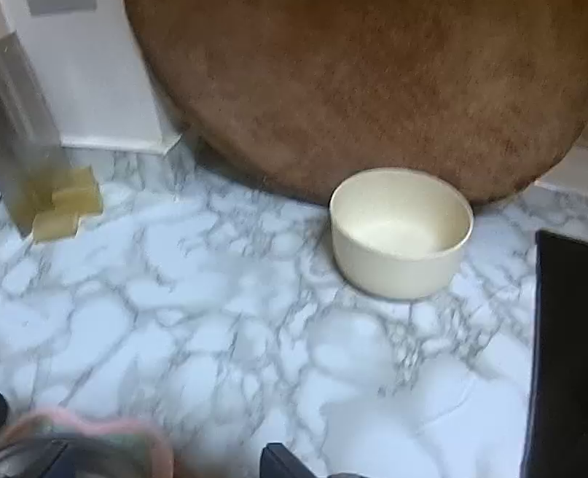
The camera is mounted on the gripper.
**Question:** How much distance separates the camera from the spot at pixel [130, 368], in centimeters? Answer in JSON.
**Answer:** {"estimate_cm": 37.9}

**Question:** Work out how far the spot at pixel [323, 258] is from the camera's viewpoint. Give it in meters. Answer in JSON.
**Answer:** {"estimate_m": 0.468}

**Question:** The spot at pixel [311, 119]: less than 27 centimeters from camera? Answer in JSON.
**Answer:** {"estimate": false}

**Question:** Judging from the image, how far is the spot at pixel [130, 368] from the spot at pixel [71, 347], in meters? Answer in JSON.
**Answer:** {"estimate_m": 0.057}

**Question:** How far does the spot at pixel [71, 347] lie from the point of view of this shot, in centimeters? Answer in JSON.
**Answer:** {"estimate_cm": 39.5}

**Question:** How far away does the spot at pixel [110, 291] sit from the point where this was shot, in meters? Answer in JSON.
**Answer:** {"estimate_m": 0.442}

